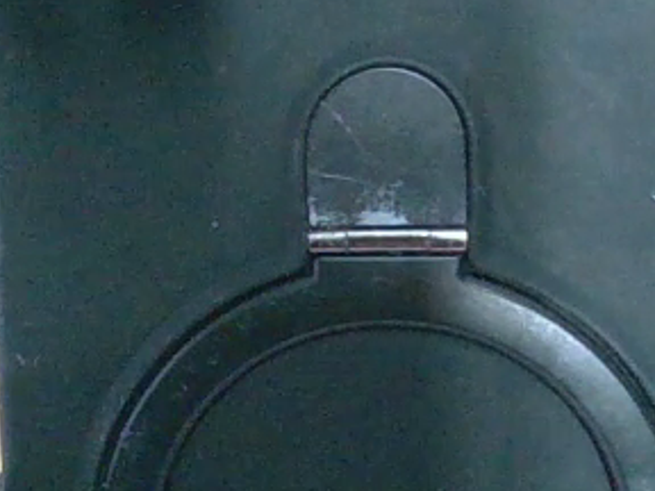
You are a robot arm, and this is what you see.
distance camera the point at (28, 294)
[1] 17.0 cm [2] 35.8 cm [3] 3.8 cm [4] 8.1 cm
4
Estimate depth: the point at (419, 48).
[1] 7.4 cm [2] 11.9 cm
1
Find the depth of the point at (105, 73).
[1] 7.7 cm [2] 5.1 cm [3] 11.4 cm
1
